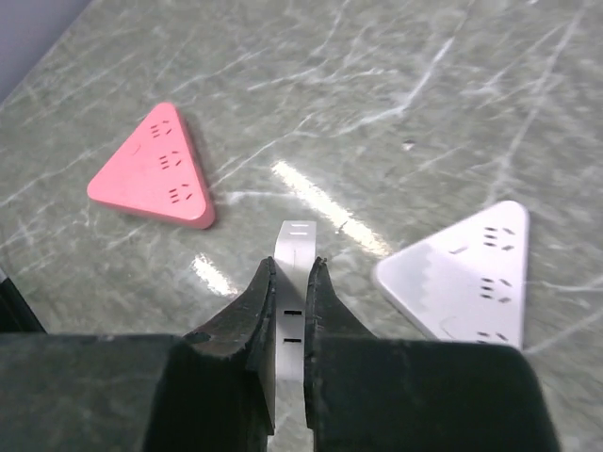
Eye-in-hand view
<question>How far apart are the spot at (501, 245) and the spot at (238, 203) in real space, point to point? Tell me briefly.</question>
<answer>10.0 inches or so.</answer>
<question>Measure the spot at (463, 329) to the spot at (545, 144), straight line. Answer in a sentence.</question>
<answer>They're about 7.5 inches apart.</answer>
<question>How far away from the viewer does the spot at (463, 329) sit? Tell me briefly.</question>
<answer>About 11.1 inches.</answer>
